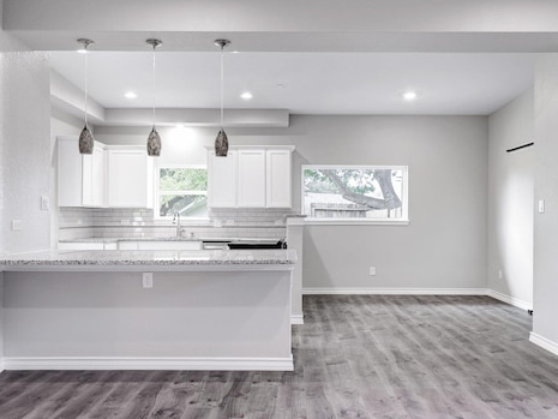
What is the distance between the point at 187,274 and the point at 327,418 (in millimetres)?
1413

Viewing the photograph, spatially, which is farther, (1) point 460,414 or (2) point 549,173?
(2) point 549,173

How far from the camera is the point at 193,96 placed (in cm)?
606

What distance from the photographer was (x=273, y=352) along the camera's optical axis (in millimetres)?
3410

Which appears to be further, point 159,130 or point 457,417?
point 159,130

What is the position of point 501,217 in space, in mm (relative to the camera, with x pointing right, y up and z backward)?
(3108, -120, -6534)

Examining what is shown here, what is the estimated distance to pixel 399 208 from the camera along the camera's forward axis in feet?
23.5

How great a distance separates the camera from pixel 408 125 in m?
7.02

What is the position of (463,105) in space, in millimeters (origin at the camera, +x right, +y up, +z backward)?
(2516, 1419, -6391)

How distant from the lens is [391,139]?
701 cm

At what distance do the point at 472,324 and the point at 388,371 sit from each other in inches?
80.5

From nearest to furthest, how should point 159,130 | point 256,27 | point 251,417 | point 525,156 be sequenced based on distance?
point 251,417, point 256,27, point 525,156, point 159,130

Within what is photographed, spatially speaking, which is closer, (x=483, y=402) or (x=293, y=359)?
(x=483, y=402)

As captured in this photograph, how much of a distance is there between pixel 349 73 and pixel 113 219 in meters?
4.08

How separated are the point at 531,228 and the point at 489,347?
226cm

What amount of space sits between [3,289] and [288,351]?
2126 mm

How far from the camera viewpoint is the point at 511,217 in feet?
20.4

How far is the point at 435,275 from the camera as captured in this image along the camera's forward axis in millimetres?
6964

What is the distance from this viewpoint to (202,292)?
3.40 metres

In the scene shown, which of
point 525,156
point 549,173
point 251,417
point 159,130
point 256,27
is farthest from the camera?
point 159,130

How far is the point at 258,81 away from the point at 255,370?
10.9 feet

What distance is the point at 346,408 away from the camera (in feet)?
8.98

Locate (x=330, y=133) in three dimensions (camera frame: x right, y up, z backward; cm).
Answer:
(77, 113, -700)
